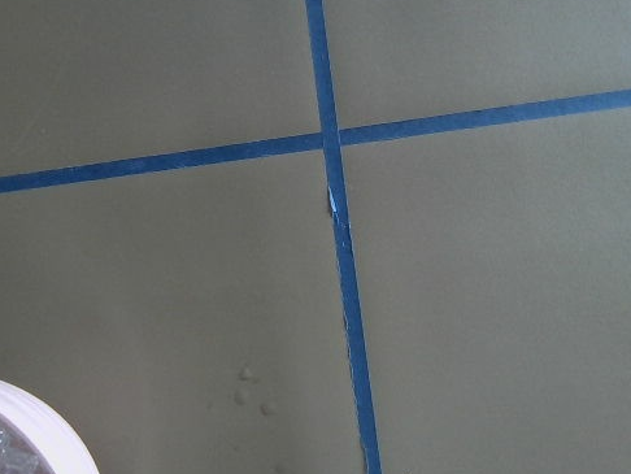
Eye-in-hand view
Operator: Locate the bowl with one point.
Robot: column 68, row 460
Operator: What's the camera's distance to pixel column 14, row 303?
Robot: approx. 37.5 centimetres
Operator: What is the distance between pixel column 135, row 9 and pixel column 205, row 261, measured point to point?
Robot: approx. 16.4 centimetres
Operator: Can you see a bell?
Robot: nope
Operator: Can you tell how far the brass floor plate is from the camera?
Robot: can't see any brass floor plate
